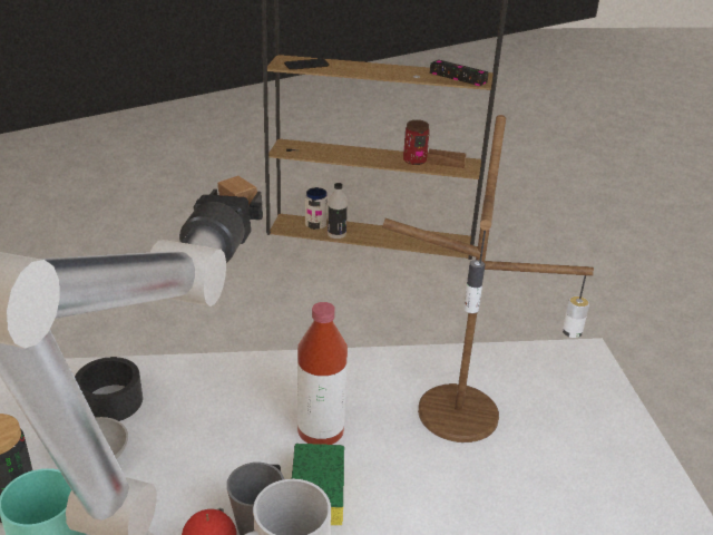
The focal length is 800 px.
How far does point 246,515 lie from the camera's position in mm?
955

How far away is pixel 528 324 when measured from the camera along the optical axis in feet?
8.407

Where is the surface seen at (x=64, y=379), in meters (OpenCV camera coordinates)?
(-0.254, 0.097, 0.684)

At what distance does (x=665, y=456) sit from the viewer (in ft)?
3.780

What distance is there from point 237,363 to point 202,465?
222 mm

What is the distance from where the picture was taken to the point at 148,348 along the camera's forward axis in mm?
2376

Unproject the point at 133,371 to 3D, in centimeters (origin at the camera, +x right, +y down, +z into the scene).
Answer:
(-33.3, 15.5, 118.0)

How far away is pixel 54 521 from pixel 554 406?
73.3 cm

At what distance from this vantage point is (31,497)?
0.942 m

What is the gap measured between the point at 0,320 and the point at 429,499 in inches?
26.07

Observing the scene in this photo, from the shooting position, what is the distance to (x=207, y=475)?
1.079 metres

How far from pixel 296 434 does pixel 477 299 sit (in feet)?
1.177

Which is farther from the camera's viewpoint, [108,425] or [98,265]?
[108,425]

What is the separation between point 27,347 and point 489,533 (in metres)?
0.654

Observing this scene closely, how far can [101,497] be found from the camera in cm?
81.3

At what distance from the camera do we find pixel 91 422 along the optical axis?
2.459 ft

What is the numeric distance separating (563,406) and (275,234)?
188.1 centimetres

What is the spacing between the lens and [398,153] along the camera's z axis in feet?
9.414

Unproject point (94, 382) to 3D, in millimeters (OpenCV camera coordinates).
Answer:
(-400, 176, 1203)
